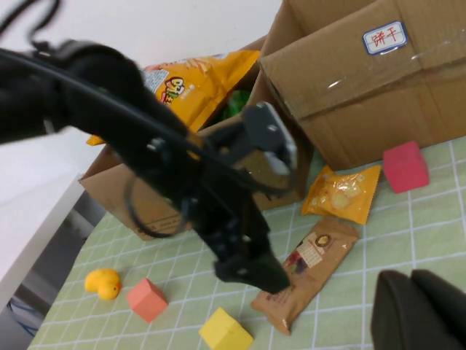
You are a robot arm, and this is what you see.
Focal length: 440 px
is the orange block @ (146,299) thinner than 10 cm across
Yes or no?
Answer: Yes
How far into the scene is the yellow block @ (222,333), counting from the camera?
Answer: 45.7 cm
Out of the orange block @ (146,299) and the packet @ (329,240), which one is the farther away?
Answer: The orange block
